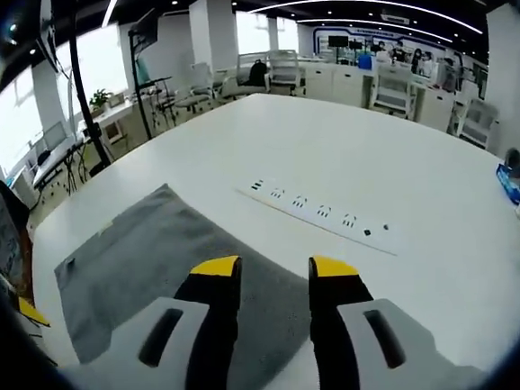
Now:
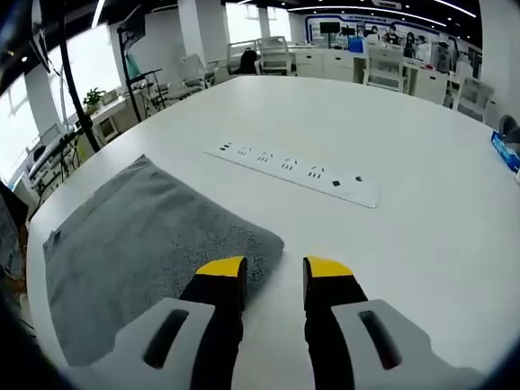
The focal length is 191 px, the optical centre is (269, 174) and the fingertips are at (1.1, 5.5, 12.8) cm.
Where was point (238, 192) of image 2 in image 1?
[278, 240]
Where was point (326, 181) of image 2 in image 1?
[358, 230]
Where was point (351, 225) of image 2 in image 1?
[377, 272]
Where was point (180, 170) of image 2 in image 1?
[209, 209]
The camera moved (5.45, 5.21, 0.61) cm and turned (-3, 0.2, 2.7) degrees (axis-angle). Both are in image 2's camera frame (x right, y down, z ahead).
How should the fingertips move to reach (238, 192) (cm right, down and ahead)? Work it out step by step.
In image 1: (278, 240)
Lens distortion: small
Without the rotation = (278, 240) rotated by (3, -0.2, -2.7) degrees = (280, 229)
Shift in x = 280 - 238 = 42 px
Pixels from centre = 280 - 269 = 11 px
Depth = (focal length * move right - pixels from centre * move ahead) / shift = (191 * 5.45 - 11 * 0.61) / 42 = (1040.95 - 6.71) / 42 = 1034.24 / 42 = 24.6 cm
Right of the camera = (x - centre x) * depth / focal length = (238 - 269) * 24.6 / 191 = -4.0 cm
Down from the camera = (y - centre y) * depth / focal length = (192 - 174) * 24.6 / 191 = 2.3 cm
From the fingertips = (right, down, depth) - fingertips = (-4.0, 2.3, 24.6) - (1.1, 5.5, 12.8) = (-5.1, -3.2, 11.8) cm
Between the fingers? no
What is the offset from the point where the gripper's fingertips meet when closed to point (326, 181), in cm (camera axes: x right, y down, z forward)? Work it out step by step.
In image 1: (358, 230)
Lens distortion: too large to triangulate
Depth by eye: about 24.2 cm
Right of the camera: about 7.4 cm
Down from the camera: about 1.0 cm
From the fingertips = (right, down, depth) - fingertips = (7.4, 1.0, 24.2) - (1.1, 5.5, 12.8) = (6.3, -4.5, 11.4) cm
Between the fingers? no
